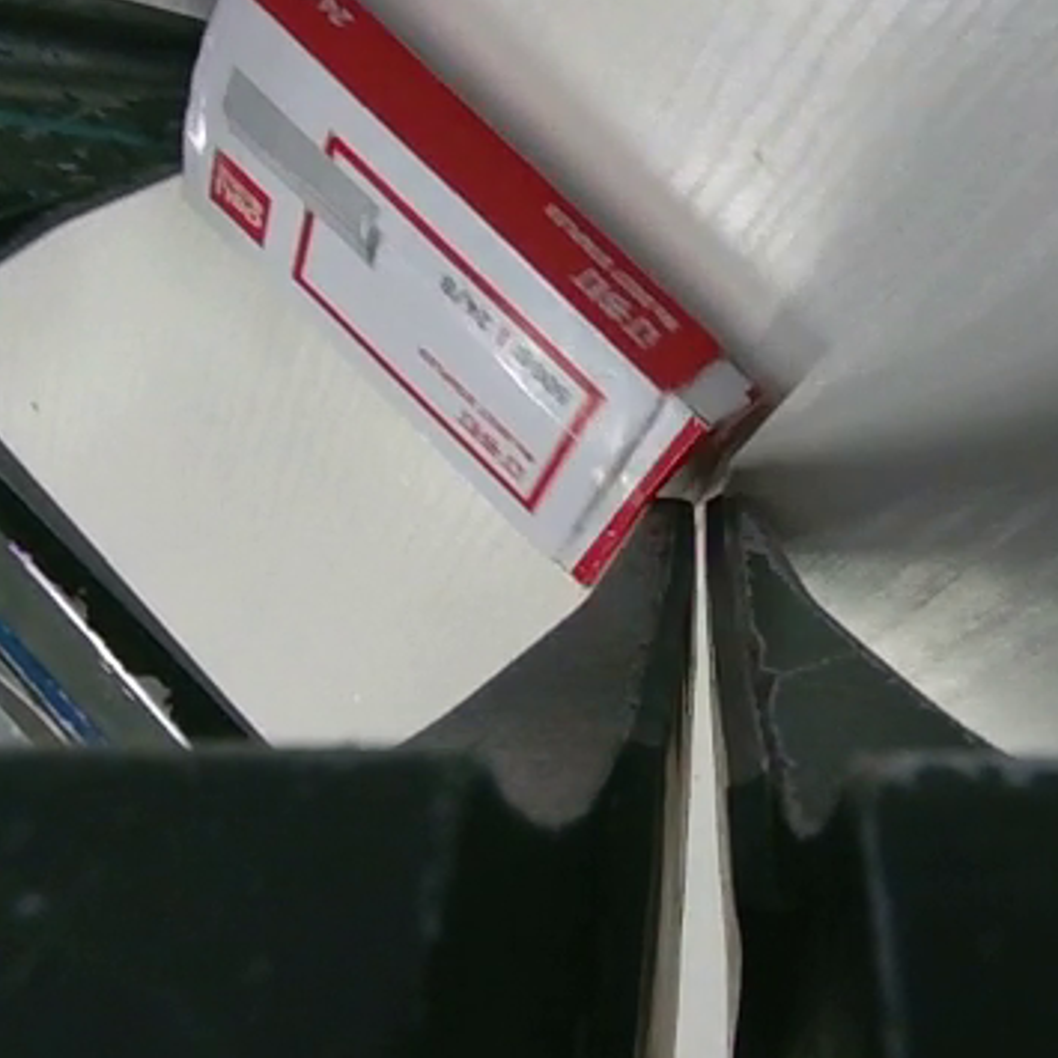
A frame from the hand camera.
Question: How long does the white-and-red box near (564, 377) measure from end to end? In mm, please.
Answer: 73

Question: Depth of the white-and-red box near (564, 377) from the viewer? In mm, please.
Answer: 138

